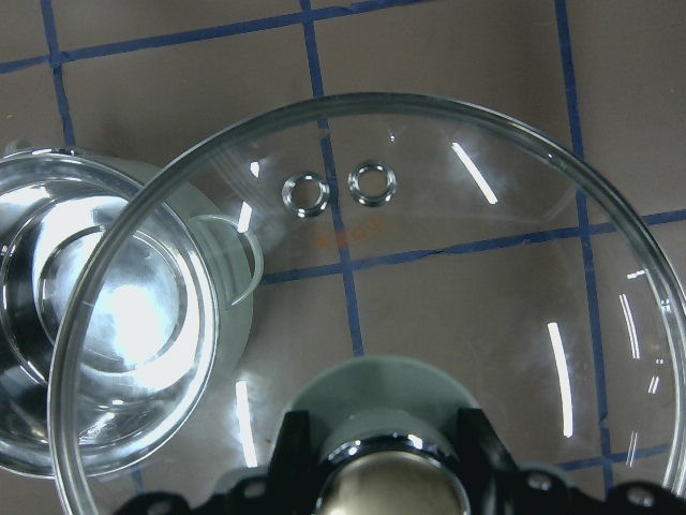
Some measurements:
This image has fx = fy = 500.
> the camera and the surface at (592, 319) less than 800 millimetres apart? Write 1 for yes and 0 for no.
1
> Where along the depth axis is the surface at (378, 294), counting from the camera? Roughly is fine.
19 inches
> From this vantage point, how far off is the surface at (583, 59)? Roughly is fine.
18 inches
